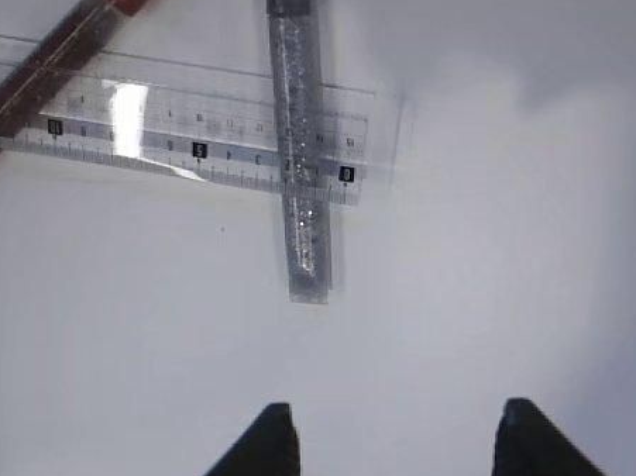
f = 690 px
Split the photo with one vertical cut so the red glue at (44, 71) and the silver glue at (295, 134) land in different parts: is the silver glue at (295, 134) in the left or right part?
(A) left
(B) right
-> (B) right
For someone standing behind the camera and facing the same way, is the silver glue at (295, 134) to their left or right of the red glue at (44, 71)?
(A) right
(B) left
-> (A) right
